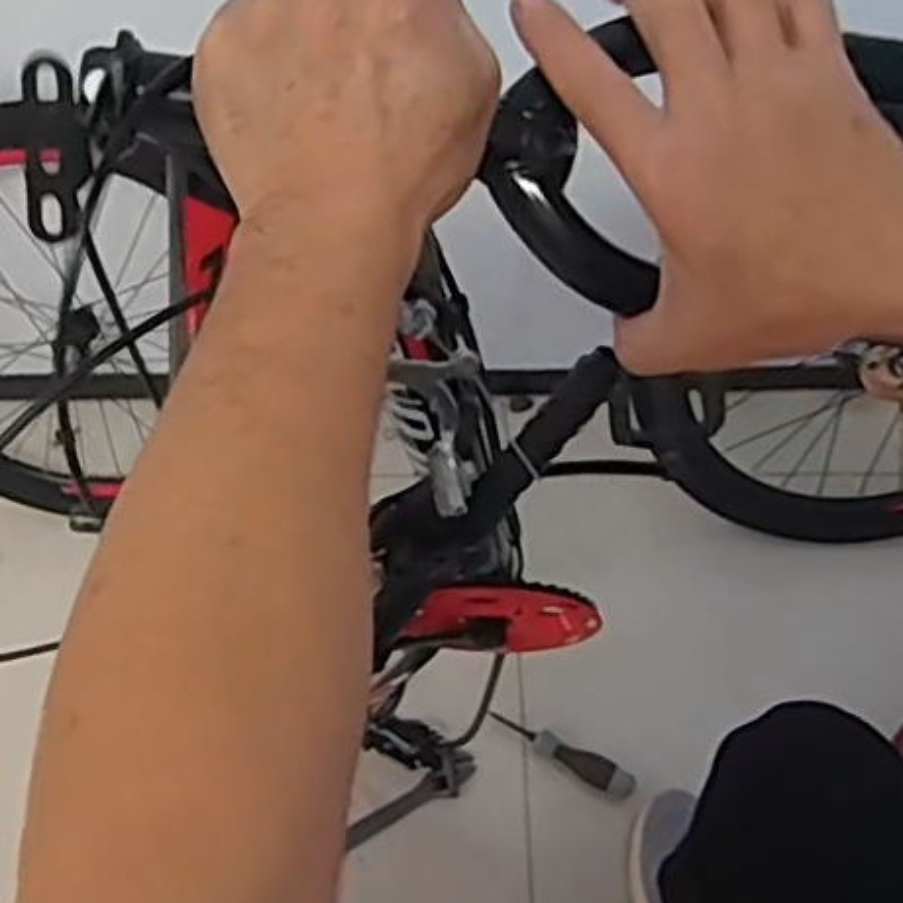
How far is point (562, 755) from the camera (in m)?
1.18
